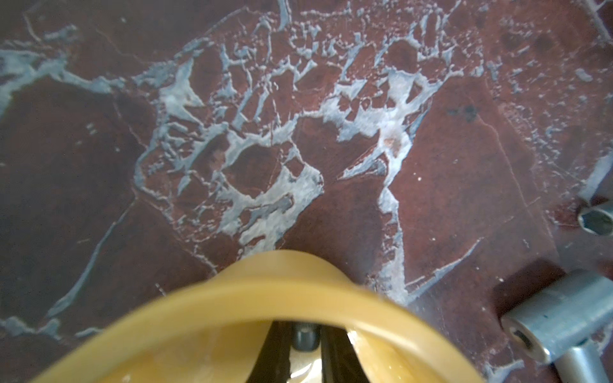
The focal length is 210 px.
Q1. How far does the camera sit from pixel [549, 61]? Use a full sentence.
A1. The distance from the camera to pixel [549, 61] is 4.4 inches.

Q2. What's the distance to pixel [355, 222] from the camera position? Use a full sentence.
A2. The distance between the lens and pixel [355, 222] is 4.1 inches.

Q3. Straight-line distance, pixel [355, 222] to pixel [327, 260]? Use a full sentence.
A3. The actual distance between pixel [355, 222] and pixel [327, 260] is close to 0.9 inches.

Q4. How much distance separates the camera from pixel [317, 22]? Use a full sentence.
A4. The camera is separated from pixel [317, 22] by 4.0 inches.

Q5. please estimate depth for pixel [487, 153]
Use a full sentence.
A5. The range from the camera to pixel [487, 153] is 4.3 inches.

